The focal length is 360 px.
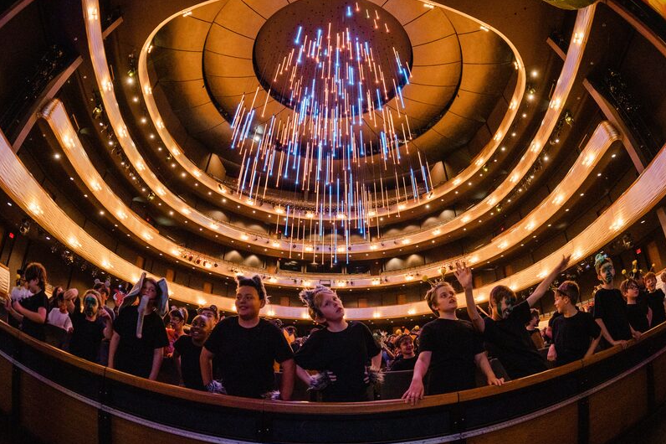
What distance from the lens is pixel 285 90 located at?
20818 mm

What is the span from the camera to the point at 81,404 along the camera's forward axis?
2672mm

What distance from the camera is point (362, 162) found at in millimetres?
26459

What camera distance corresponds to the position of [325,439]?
7.67 feet

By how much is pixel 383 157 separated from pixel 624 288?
21.8 m

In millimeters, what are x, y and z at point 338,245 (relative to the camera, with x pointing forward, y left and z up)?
(25245, -379, -1626)

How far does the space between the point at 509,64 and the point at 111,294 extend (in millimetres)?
21401

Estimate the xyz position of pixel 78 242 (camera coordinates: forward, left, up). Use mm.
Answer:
(13208, 9425, -759)

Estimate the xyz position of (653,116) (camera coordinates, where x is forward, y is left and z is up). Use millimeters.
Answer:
(10754, -9584, 3169)

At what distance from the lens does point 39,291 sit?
3946 mm

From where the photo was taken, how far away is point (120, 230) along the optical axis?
657 inches

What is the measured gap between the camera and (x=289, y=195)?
2836 centimetres

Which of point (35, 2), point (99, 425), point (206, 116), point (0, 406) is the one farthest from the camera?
point (206, 116)

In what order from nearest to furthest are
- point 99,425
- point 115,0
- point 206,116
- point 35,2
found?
point 99,425 < point 35,2 < point 115,0 < point 206,116

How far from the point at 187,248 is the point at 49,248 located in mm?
8536

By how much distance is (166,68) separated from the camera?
58.3ft

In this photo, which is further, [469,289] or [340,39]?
[340,39]

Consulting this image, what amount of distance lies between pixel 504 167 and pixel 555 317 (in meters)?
18.8

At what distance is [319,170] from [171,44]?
13475 mm

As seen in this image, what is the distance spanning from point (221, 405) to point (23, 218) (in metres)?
11.9

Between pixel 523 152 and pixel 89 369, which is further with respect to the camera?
pixel 523 152

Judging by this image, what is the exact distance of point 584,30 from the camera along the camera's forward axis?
10696 mm

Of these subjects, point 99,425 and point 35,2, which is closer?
point 99,425
